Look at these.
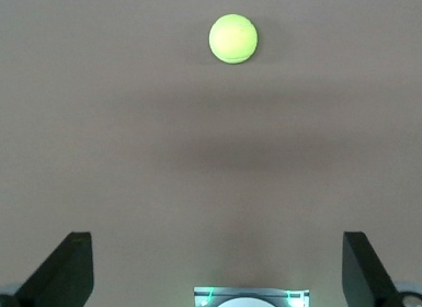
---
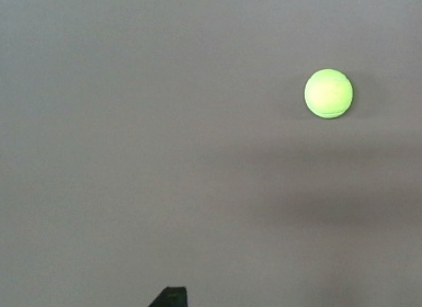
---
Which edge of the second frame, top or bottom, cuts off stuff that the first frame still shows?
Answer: bottom
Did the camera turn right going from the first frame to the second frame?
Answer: no
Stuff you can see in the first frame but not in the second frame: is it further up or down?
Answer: down
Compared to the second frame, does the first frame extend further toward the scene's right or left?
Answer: right
